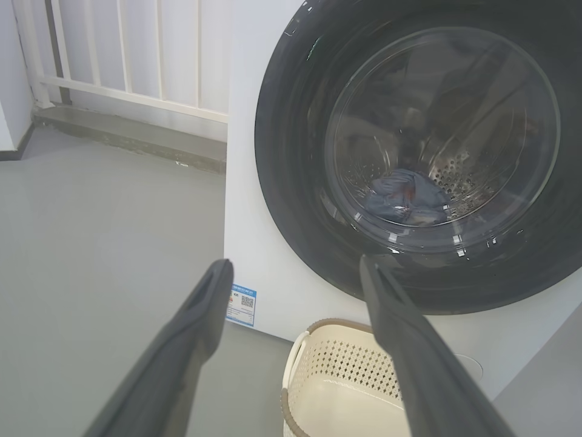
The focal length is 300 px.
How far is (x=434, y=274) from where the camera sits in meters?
0.437

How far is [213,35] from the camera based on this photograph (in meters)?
1.205

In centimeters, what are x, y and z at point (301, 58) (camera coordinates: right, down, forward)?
(1.2, -19.3, 36.3)

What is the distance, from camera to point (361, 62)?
14.84 inches

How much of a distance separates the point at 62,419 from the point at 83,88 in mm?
1506

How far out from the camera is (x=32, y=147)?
139.0cm

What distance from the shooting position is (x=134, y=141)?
1427 mm

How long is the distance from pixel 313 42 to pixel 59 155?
1.460 meters

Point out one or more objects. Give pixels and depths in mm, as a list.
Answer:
- white railing [129,60]: 1340 mm
- washing machine [275,304]: 594 mm
- low step [129,136]: 1424 mm
- clothes [404,197]: 516 mm

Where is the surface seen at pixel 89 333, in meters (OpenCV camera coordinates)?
(-0.419, 0.239, 0.609)

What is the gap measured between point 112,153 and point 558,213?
1.644 meters

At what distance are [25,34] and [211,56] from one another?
0.906 metres

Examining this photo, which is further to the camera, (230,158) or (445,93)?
(230,158)

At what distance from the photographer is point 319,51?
1.170ft

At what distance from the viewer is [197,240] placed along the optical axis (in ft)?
3.110

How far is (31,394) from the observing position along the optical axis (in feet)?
1.599

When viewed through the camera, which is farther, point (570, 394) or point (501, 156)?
point (570, 394)
